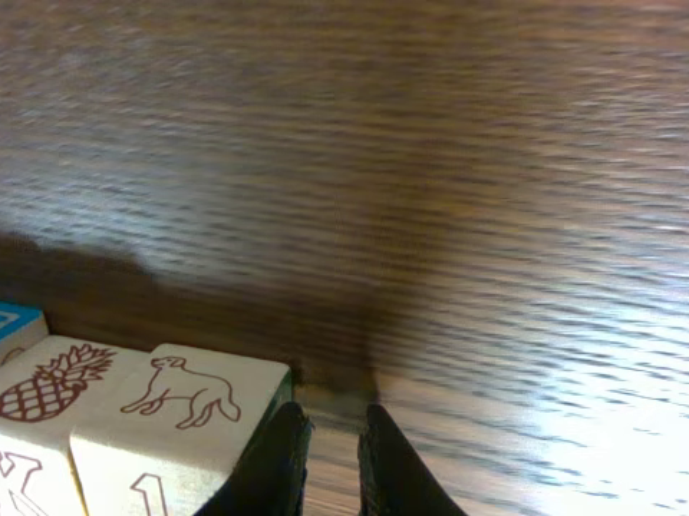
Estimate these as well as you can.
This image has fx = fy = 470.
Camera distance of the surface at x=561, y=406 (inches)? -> 3.4
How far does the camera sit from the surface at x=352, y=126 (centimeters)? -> 7.7
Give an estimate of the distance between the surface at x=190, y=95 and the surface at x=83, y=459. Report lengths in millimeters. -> 67
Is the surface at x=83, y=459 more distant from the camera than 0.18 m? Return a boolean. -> false
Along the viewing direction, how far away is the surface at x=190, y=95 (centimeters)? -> 8.0
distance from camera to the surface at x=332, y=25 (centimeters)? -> 7.1
